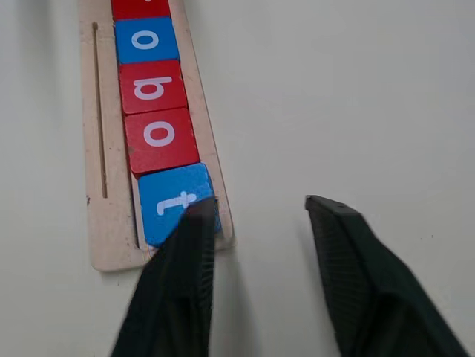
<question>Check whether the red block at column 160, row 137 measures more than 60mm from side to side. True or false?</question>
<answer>False.</answer>
